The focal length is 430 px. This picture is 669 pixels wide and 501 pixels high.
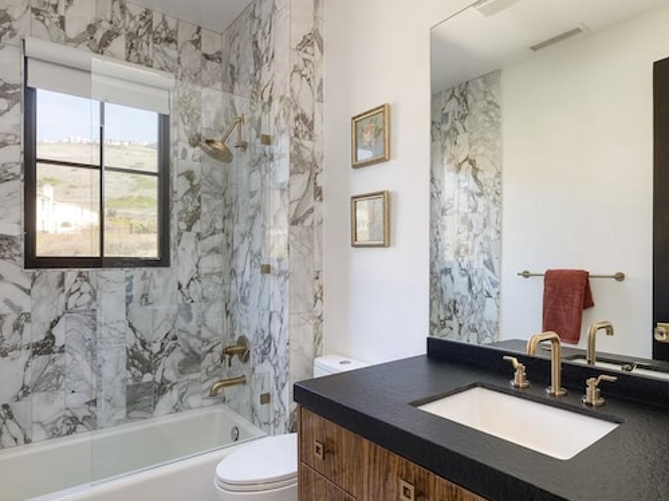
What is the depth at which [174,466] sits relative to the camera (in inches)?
76.7

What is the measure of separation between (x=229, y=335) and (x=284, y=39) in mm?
1641

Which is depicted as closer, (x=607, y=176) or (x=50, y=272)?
(x=607, y=176)

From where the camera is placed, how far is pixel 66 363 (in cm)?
243

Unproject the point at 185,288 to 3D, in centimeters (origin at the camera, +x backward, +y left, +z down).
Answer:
(-249, 84, 22)

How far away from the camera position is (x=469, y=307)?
1.55 m

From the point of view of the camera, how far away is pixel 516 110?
4.63 ft

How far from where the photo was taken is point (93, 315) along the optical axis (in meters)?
2.52

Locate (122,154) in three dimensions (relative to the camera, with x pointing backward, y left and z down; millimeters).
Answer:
(-2350, 1101, -496)

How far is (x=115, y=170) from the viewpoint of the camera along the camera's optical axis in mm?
2335

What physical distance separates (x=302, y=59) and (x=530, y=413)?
79.4 inches

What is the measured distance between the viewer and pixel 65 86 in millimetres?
2528

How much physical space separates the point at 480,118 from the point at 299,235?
1.10 metres

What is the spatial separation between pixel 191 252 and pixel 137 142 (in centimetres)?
65

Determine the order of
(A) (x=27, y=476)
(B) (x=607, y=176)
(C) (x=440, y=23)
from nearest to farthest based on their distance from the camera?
(B) (x=607, y=176) < (C) (x=440, y=23) < (A) (x=27, y=476)

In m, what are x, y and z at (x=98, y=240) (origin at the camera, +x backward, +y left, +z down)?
(-2.55, 1.34, -0.05)

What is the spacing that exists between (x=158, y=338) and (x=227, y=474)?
3.29ft

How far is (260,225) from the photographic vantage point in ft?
8.13

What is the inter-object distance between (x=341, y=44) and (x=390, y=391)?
1814 millimetres

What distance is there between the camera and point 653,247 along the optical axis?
3.46ft

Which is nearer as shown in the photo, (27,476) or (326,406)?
(326,406)

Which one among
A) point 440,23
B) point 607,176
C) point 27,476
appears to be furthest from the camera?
point 27,476

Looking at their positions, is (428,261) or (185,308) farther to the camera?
(185,308)
